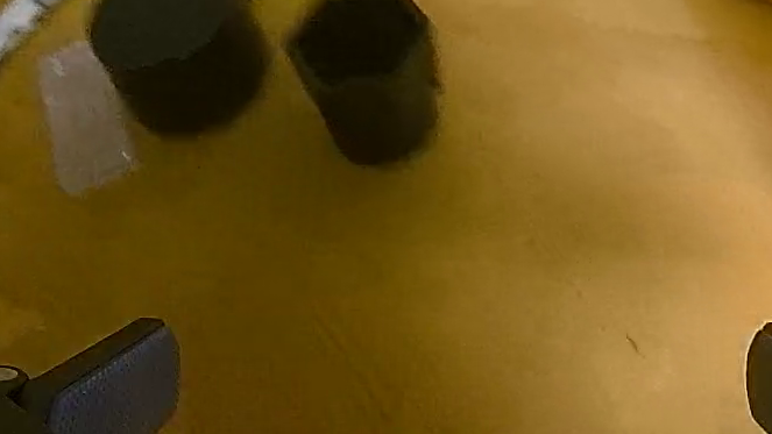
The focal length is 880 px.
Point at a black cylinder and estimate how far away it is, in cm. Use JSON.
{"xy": [176, 37], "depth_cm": 27.7}
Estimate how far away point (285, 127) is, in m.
0.304
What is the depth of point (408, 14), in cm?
26.7
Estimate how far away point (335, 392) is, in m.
0.248
